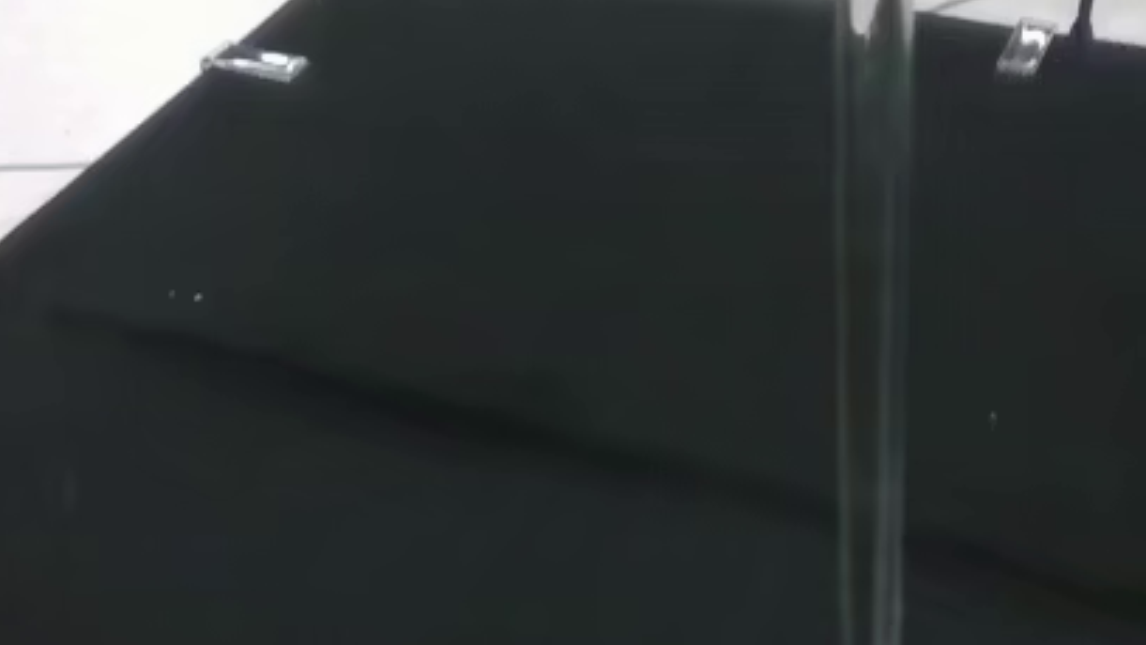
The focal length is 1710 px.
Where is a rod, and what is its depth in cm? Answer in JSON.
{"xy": [879, 452], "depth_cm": 57.6}
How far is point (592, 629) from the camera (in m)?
0.52
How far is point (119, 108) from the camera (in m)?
2.04
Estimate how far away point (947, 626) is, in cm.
51.7
